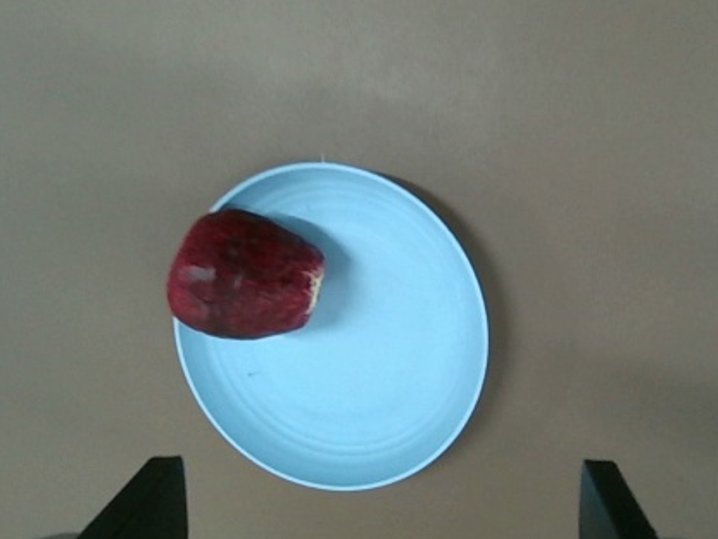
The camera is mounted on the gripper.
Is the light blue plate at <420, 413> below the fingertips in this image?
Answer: No.
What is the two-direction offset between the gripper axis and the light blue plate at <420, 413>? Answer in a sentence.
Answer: To line the gripper up with the light blue plate at <420, 413> in its own frame, it should move 0.7 cm to the right and 5.9 cm down.
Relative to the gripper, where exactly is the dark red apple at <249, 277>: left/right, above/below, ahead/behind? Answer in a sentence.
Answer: The move is 8.5 cm to the left, 2.8 cm up and 20.1 cm forward.
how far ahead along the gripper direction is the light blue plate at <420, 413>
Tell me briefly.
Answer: 23.4 cm forward.
